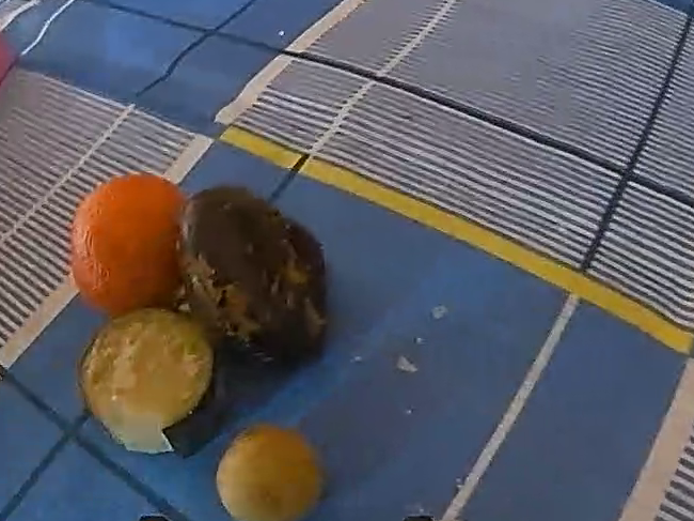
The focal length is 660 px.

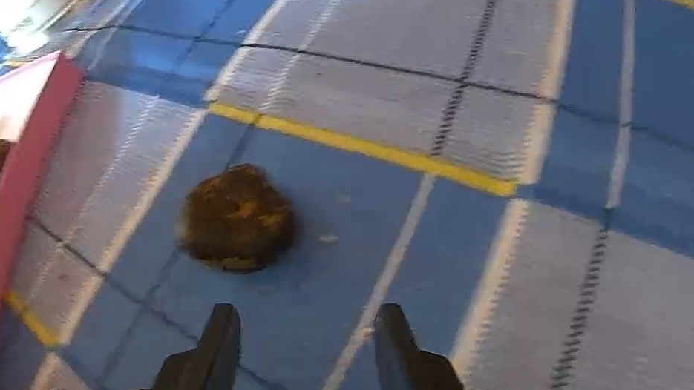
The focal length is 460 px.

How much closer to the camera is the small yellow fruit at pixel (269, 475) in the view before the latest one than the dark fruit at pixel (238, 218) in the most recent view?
3.5 cm
